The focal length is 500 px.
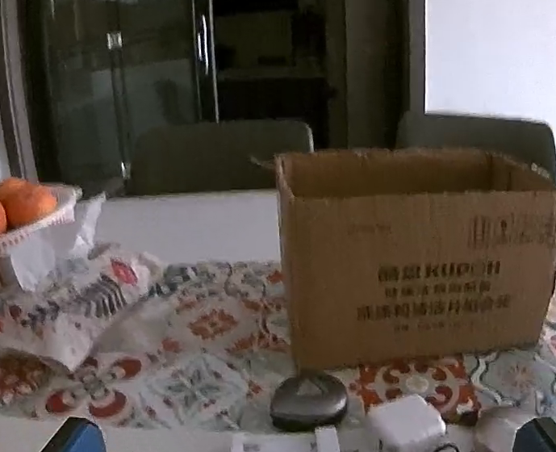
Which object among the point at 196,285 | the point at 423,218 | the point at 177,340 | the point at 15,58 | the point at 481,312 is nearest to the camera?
the point at 423,218

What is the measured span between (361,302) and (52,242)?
0.992 feet

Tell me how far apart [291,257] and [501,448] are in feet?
0.655

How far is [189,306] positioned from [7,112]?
1.608 meters

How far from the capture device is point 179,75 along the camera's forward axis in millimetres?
1744

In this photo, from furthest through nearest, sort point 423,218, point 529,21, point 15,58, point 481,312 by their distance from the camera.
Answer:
1. point 15,58
2. point 529,21
3. point 481,312
4. point 423,218

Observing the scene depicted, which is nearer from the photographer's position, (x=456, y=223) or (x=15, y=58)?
(x=456, y=223)

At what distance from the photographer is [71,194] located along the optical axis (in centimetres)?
70.4

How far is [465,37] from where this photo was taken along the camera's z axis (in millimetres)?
1522

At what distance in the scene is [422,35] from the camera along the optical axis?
5.024 ft

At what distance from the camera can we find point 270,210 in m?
0.798

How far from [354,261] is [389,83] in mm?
1595

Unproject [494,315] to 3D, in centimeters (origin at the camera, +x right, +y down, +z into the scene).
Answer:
(18.4, 7.3, 38.9)

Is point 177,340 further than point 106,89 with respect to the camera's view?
No

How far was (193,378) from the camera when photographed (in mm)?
407

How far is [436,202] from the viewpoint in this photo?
34.7 centimetres

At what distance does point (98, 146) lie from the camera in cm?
186.2

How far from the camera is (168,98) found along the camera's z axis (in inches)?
69.94

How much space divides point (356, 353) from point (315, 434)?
94 millimetres

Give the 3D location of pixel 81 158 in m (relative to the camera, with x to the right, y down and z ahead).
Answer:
(-0.792, -0.284, 1.883)

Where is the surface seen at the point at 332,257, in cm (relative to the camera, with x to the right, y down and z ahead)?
(4.0, 2.2, 35.9)

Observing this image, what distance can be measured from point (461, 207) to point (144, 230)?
1.725 ft
